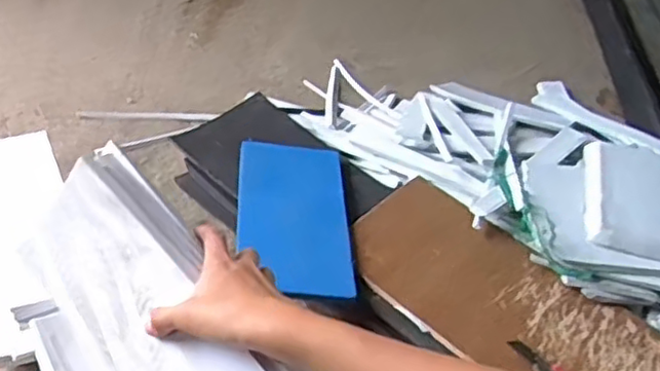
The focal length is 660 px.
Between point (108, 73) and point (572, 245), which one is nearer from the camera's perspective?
point (572, 245)

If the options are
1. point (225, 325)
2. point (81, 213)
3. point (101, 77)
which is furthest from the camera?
point (101, 77)

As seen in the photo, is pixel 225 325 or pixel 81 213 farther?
pixel 81 213

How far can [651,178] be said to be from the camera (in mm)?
1002

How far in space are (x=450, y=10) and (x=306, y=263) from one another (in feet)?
3.603

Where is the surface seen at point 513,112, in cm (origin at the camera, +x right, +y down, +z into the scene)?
(31.6, -12.7, 119.3)

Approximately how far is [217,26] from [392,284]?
0.790 meters

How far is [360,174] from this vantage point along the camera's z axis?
3.435 ft

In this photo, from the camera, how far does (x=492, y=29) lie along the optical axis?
1.648 m

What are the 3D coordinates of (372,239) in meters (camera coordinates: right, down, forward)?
(0.058, 0.077, 0.963)

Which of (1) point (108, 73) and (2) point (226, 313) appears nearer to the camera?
(2) point (226, 313)

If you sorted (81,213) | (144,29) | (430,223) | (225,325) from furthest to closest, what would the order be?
1. (144,29)
2. (430,223)
3. (81,213)
4. (225,325)

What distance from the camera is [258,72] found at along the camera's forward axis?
1.315 meters

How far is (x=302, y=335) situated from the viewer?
0.390 metres

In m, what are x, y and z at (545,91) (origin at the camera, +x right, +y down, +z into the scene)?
(0.426, -0.187, 1.375)

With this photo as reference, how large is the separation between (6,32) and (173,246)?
1.019 m

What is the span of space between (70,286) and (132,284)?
0.195 feet

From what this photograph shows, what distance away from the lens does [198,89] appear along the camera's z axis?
125.0cm

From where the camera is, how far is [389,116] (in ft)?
3.807

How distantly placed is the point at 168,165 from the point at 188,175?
1.98 inches

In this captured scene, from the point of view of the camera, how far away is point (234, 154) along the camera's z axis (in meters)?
1.016

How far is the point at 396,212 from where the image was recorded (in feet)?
3.305

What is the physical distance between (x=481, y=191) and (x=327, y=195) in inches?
9.19
